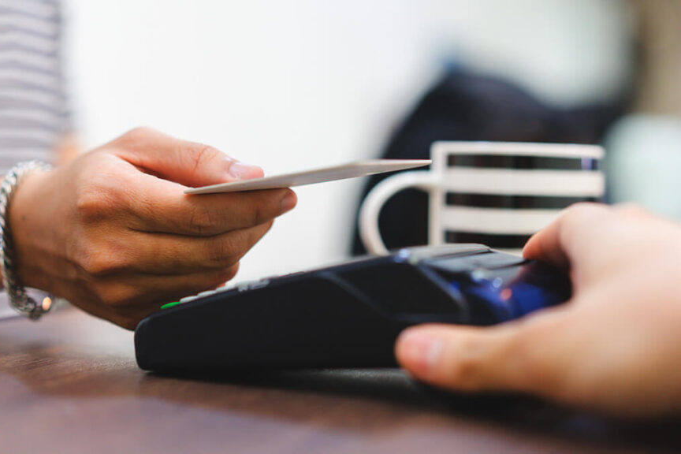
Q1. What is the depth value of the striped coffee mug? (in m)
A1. 0.405 m

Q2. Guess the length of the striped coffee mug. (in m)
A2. 0.128 m

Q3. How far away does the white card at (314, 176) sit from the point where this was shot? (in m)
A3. 0.238 m

